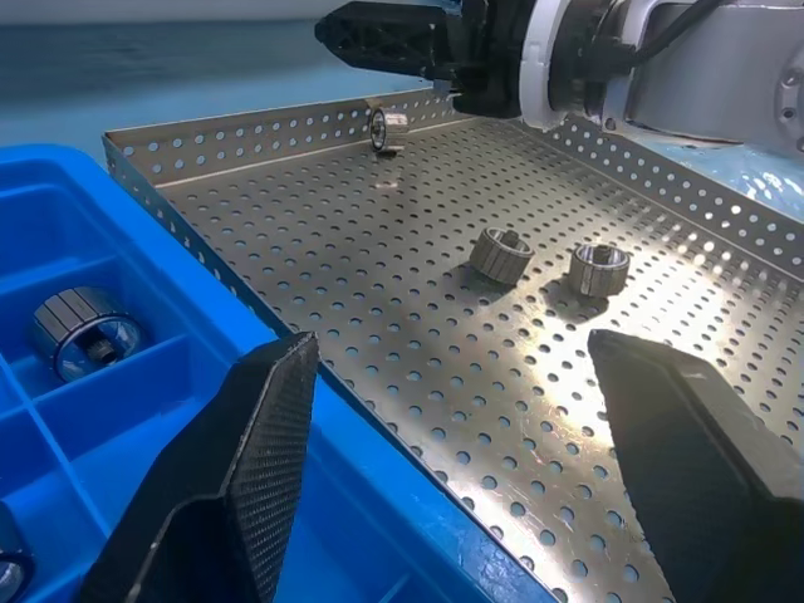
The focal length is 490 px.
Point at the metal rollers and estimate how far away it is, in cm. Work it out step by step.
Location: (501, 254)
Endpoints: (476, 242), (525, 267)
Span in pixels = √((525 - 476)² + (267 - 242)²) = 55 px
Real span ≈ 3.4 cm
Depth = focal length · real span / span in pixels = 490 · 3.4 / 55 = 30.3 cm
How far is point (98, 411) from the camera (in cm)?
16.2
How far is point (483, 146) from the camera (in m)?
0.473
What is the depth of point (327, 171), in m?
0.376
